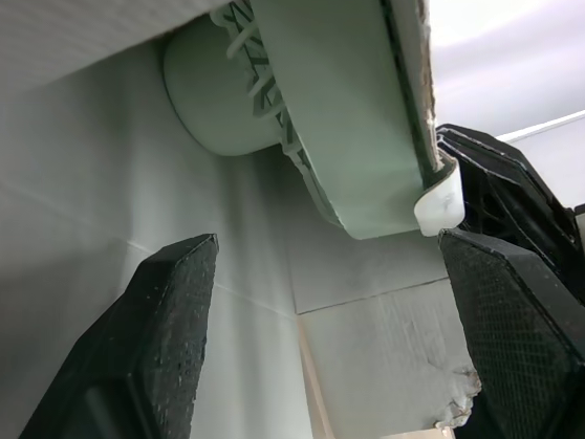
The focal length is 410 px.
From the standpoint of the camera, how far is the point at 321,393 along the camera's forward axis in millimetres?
187

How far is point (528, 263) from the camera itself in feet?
0.233

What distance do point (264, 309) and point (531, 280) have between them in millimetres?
108

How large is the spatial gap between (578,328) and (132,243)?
89 millimetres

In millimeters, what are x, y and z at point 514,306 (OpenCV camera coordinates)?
(37, 14, 66)

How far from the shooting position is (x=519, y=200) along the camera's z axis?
0.134 m

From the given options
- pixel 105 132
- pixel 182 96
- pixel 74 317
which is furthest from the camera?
pixel 182 96

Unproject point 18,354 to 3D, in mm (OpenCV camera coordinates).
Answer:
(-43, 21, 65)

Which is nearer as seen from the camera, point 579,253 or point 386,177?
point 386,177

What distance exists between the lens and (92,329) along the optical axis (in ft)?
0.221

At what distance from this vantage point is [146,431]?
0.062m

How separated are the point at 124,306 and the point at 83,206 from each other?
28 mm

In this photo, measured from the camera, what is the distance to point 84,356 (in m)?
0.063

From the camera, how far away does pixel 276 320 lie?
16.9 cm

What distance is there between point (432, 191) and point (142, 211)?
0.071 meters

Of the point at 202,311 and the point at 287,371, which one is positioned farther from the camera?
the point at 287,371

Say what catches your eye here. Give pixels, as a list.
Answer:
- pale green plastic fan (340, 126)

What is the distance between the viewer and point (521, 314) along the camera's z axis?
0.064 meters
